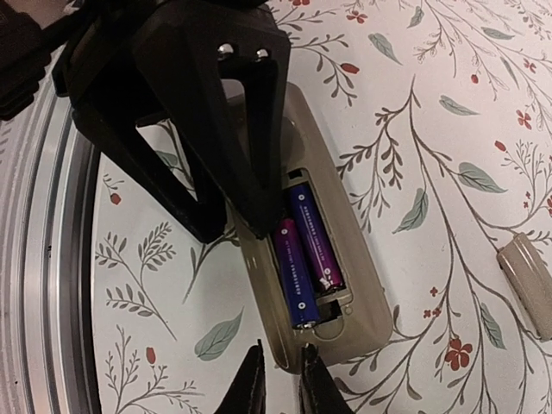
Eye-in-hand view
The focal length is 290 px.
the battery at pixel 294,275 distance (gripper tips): 2.9 cm
